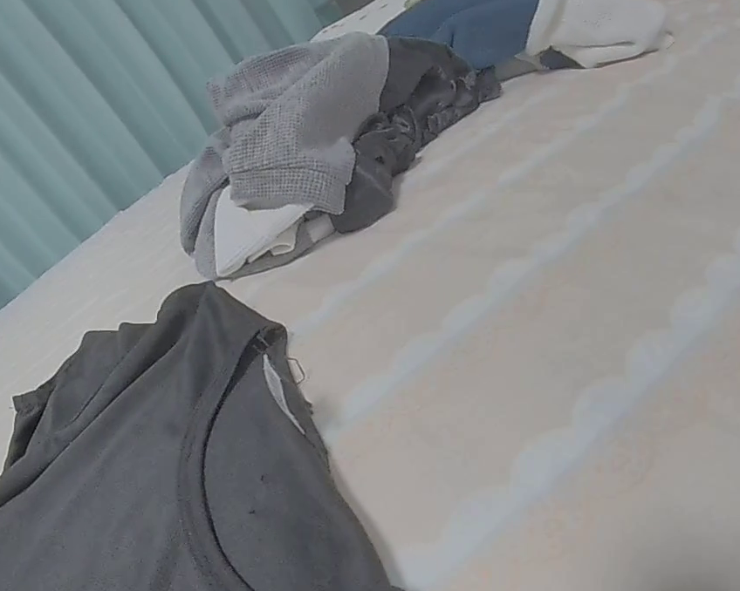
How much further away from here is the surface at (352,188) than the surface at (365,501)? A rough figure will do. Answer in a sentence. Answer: The distance from the camera to the surface at (352,188) minus the distance to the surface at (365,501) comes out to 170 millimeters.
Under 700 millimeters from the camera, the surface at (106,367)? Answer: yes
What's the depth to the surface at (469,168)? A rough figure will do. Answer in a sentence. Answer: The surface at (469,168) has a depth from the camera of 333 millimeters.
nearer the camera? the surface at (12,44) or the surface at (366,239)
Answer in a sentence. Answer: From the camera's viewpoint, the closer of the surface at (12,44) and the surface at (366,239) is the surface at (366,239).
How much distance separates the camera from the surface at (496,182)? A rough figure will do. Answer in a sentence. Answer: The distance from the camera to the surface at (496,182) comes out to 299 millimeters.
